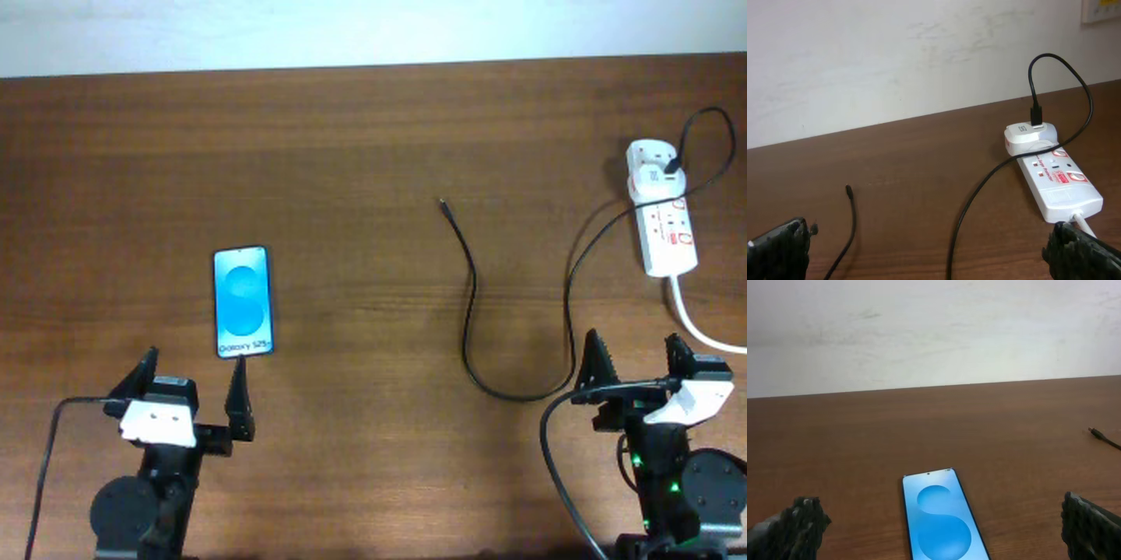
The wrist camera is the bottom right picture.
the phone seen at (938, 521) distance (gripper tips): 20.3 centimeters.
